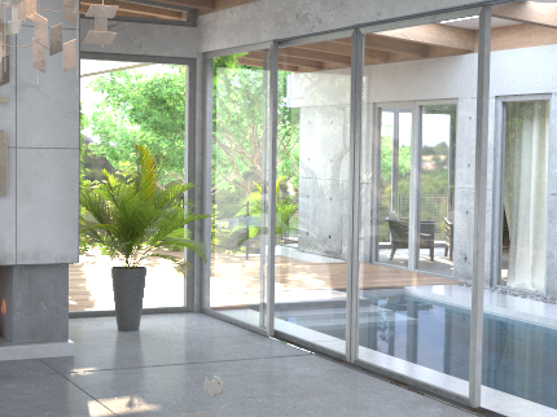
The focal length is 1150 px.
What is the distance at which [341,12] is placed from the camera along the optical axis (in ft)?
30.3

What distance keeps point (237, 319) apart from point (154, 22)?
10.4 ft

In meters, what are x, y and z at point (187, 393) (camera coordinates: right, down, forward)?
(-0.64, 1.31, 8.24)

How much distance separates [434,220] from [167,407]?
2.28 metres

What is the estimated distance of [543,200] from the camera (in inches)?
544

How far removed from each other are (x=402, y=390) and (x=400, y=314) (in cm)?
62

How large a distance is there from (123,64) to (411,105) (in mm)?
4346

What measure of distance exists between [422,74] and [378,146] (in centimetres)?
84

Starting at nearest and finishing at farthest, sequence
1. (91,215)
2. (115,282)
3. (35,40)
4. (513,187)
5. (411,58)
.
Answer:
(35,40)
(411,58)
(115,282)
(91,215)
(513,187)

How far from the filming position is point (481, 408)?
7.71 meters

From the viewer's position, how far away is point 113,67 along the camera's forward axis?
39.1ft

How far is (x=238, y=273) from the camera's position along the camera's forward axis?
11.4 meters

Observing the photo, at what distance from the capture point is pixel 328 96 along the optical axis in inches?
384

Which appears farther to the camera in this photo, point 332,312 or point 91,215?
point 91,215

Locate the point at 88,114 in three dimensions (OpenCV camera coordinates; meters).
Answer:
(-1.90, -0.94, 11.84)

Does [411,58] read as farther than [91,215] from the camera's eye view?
No

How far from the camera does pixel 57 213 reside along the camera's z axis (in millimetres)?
9585

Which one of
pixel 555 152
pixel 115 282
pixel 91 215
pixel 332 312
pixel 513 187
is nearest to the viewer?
pixel 332 312

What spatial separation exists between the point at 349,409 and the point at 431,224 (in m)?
1.49

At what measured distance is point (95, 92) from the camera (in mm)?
11857

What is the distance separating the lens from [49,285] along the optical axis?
972cm

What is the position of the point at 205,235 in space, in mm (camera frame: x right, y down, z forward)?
(-762, 282, 12239)
